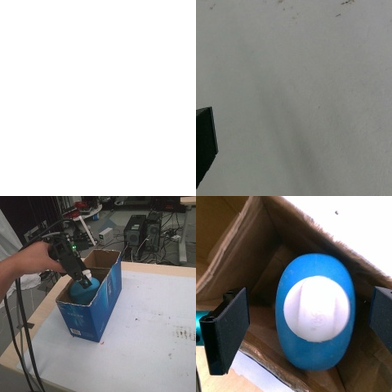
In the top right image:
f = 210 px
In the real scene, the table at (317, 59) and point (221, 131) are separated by 10.9 centimeters, point to point.
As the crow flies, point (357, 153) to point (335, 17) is 12.4 centimeters.
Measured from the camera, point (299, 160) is 17.5 centimeters away.
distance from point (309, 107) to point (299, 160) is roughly 4.6 centimeters
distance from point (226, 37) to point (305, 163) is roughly 13.8 centimeters
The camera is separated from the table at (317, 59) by 18.8 centimeters.
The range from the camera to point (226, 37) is 19.7 centimeters.
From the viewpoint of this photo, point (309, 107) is 18.1 centimeters away.
